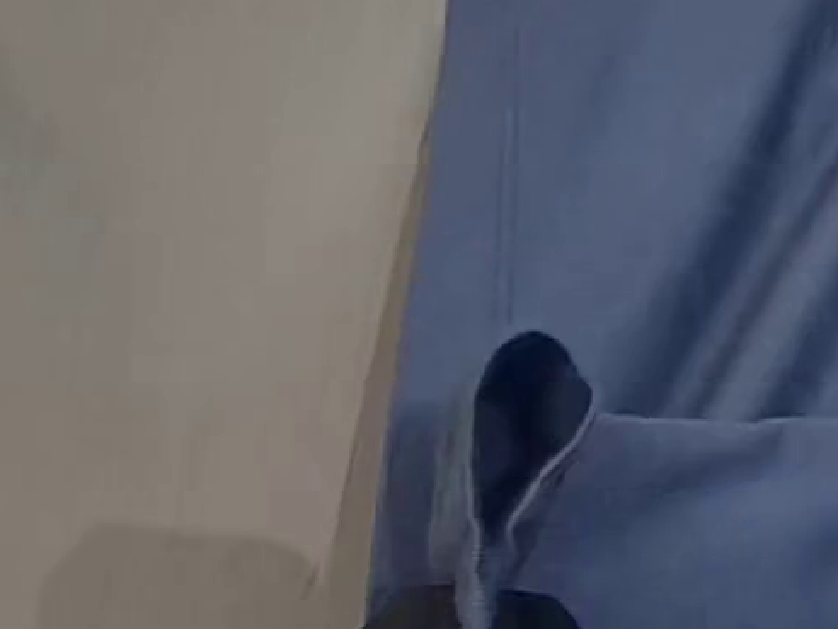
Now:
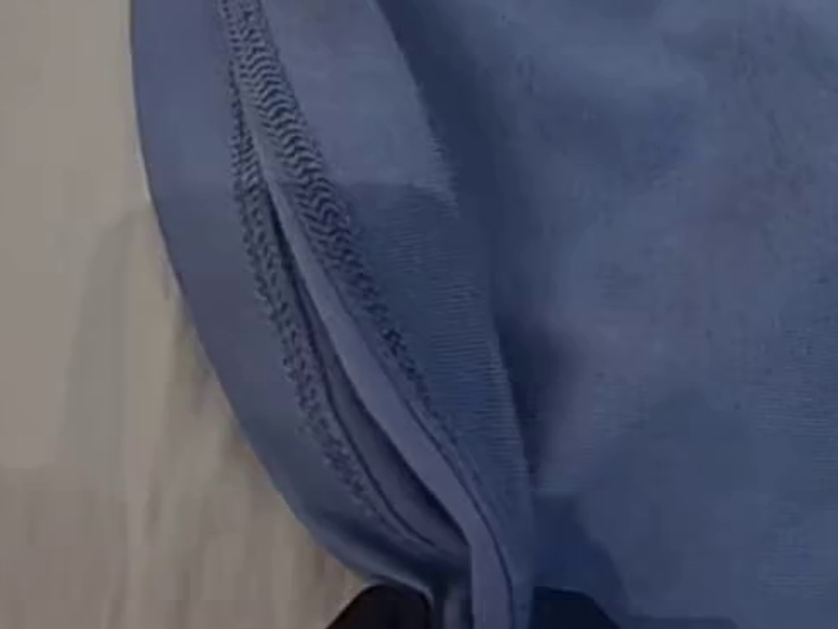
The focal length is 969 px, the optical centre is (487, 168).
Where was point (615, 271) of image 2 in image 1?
[712, 31]
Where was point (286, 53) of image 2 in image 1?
out of view
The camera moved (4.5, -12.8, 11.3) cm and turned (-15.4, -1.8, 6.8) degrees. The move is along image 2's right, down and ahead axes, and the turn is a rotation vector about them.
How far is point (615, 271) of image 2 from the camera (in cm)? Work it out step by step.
Match in image 1: (712, 31)
Lens distortion: small
Corrected for the turn = (712, 31) rotated by (15.4, 1.8, -6.8) degrees = (729, -285)
Shift in y = -285 - 271 = -556 px
Pixels from centre = -285 - 168 = -453 px
Depth = (focal length * move down - pixels from centre * move ahead) / shift = (969 * (-12.8) - (-453) * 11.3) / (-556) = (-12403.2 - (-5118.9)) / (-556) = -7284.3 / (-556) = 13.1 cm
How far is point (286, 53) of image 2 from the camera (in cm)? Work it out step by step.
Match in image 1: out of view, so can't triangulate
Depth by eye ~ 12.8 cm
